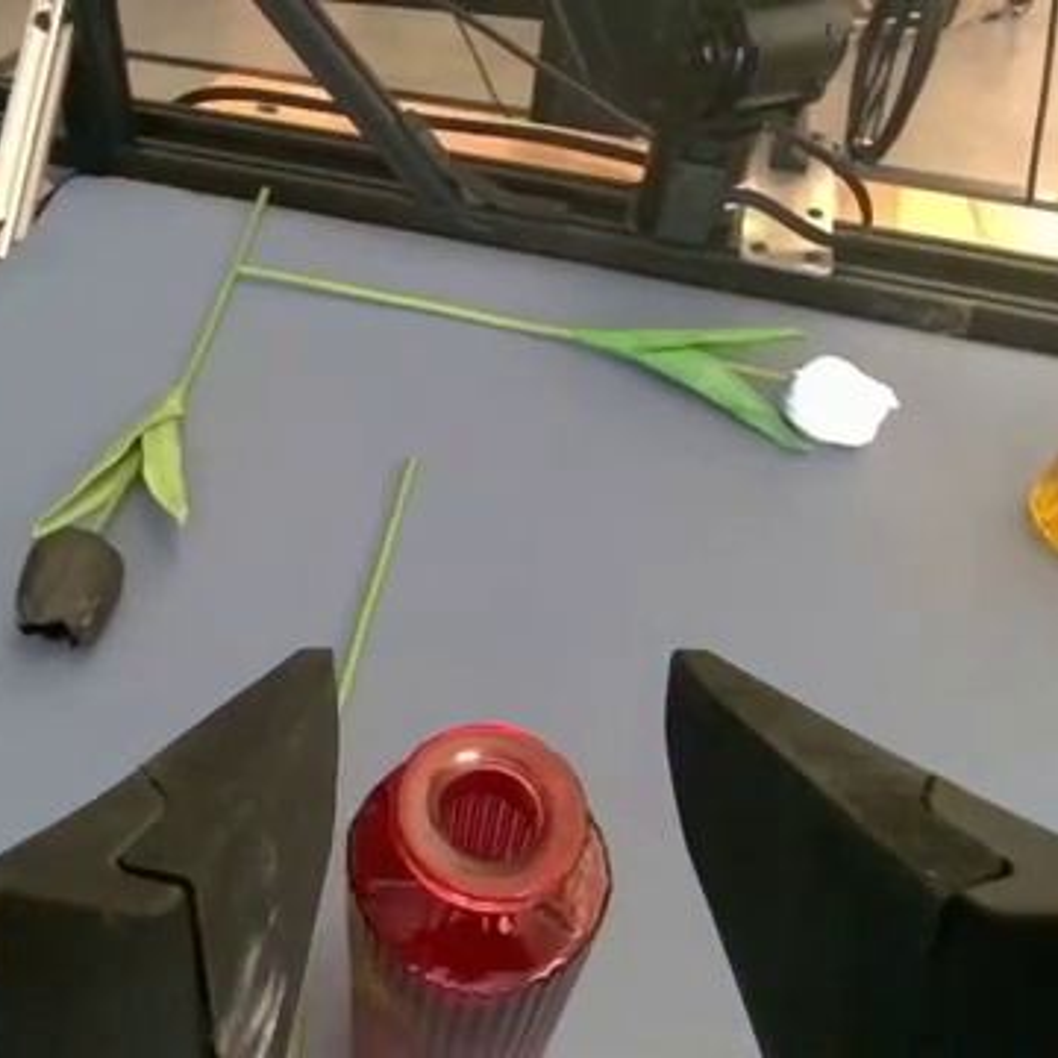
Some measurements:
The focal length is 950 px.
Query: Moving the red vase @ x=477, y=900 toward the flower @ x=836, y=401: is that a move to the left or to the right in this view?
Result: right
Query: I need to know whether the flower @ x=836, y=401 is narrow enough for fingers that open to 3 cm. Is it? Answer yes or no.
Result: no
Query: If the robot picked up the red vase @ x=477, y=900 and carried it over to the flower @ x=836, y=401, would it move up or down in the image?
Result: up
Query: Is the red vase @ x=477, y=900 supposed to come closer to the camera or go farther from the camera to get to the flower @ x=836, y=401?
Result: farther
